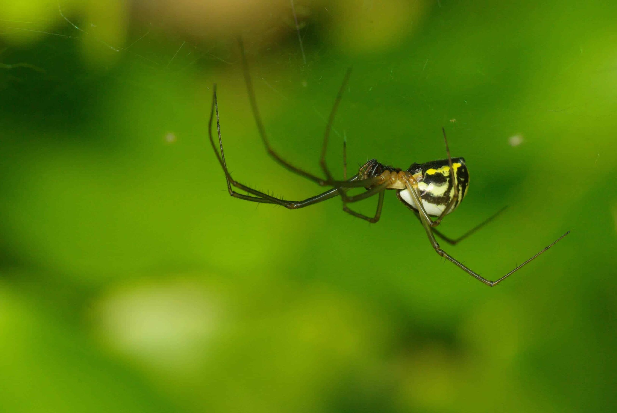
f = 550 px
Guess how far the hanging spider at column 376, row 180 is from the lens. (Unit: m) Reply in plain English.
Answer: Seen from the camera, the hanging spider at column 376, row 180 lies at a depth of 0.061 metres.
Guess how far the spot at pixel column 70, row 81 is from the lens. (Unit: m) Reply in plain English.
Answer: Seen from the camera, the spot at pixel column 70, row 81 lies at a depth of 0.059 metres.
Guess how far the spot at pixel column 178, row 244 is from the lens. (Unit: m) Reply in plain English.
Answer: Seen from the camera, the spot at pixel column 178, row 244 lies at a depth of 0.064 metres.
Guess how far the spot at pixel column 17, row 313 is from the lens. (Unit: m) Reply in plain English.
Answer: Seen from the camera, the spot at pixel column 17, row 313 lies at a depth of 0.058 metres.
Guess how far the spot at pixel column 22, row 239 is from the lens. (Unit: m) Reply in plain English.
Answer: Seen from the camera, the spot at pixel column 22, row 239 lies at a depth of 0.061 metres.
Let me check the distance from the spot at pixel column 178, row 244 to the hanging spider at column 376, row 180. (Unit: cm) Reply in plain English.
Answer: The hanging spider at column 376, row 180 lies at a distance from the spot at pixel column 178, row 244 of about 2.4 centimetres.
